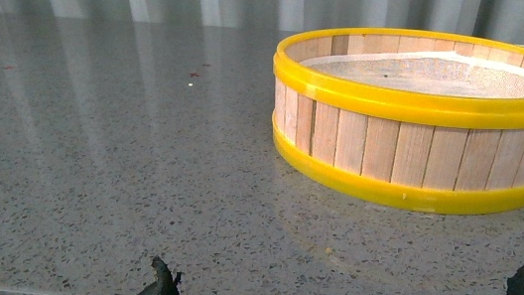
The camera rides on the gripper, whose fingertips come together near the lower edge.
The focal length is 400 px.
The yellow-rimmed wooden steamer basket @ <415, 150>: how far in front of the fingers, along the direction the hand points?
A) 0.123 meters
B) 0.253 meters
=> A
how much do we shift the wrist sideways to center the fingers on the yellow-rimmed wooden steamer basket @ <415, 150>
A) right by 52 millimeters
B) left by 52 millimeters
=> A
